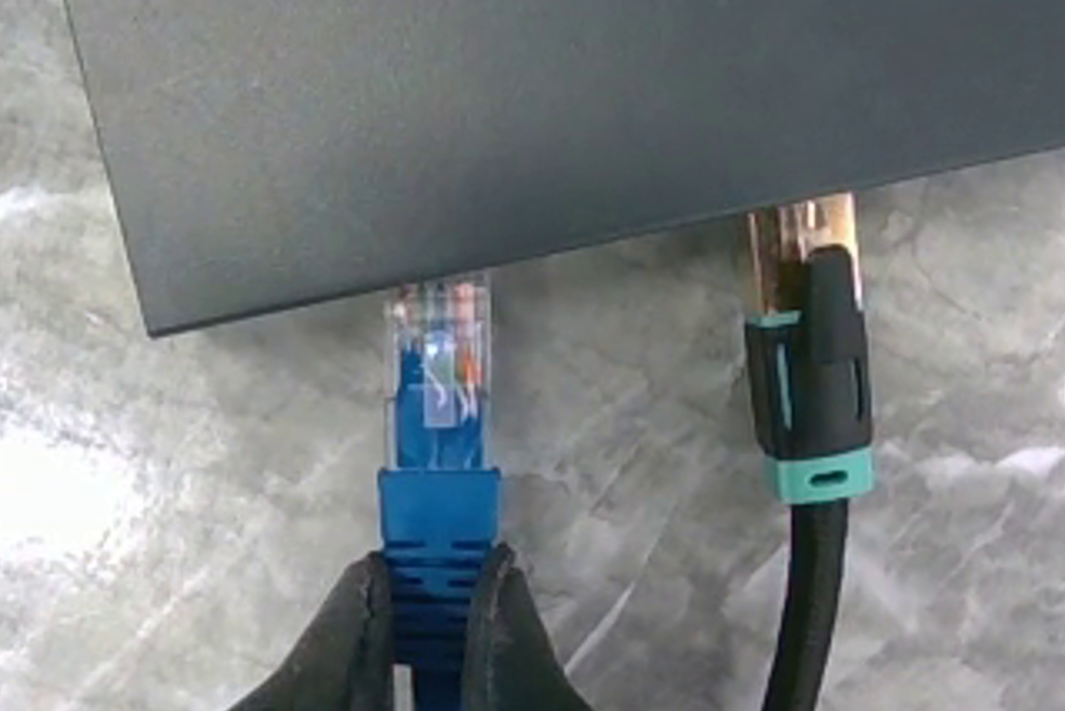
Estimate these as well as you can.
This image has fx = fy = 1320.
Width across the teal-collared connector at pixel (809, 385), please.
=> 1.3 centimeters or so.
longest dimension the teal-collared connector at pixel (809, 385)
=> It's 2.6 centimeters long.
